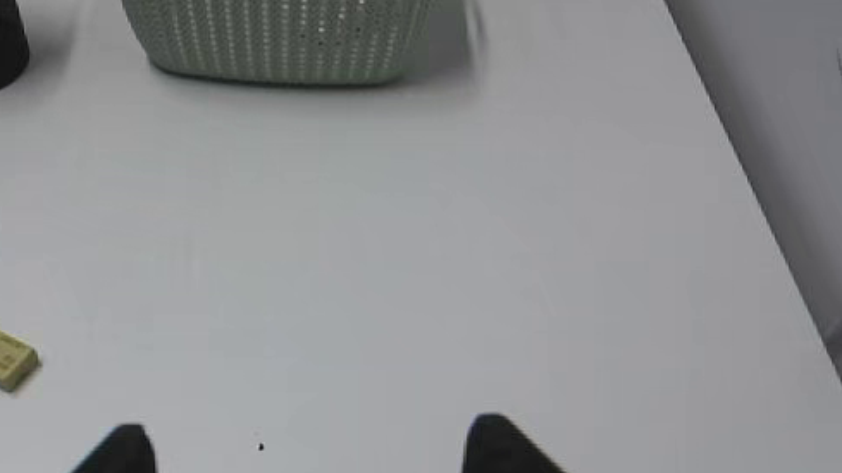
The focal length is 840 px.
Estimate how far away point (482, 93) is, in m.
0.524
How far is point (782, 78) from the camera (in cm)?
49.3
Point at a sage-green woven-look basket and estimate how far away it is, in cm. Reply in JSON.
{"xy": [262, 7], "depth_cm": 46.5}
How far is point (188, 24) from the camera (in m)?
0.480
